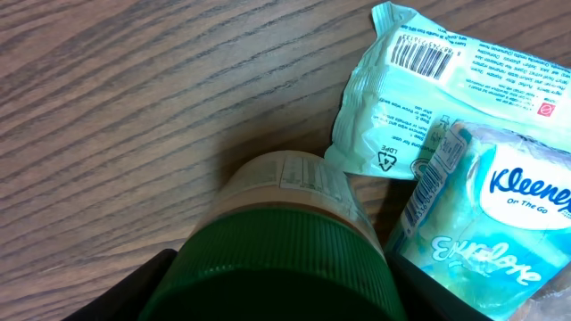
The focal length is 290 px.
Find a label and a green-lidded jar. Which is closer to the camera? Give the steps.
Label: pixel (526, 193), depth: about 9.5 cm
Green-lidded jar: pixel (280, 259), depth: about 5.8 cm
Depths: 5.8 < 9.5
Closer: green-lidded jar
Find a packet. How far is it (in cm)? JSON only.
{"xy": [434, 77], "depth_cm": 12.2}
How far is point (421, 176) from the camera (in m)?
0.123
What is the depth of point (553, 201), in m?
0.094
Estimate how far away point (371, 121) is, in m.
0.125
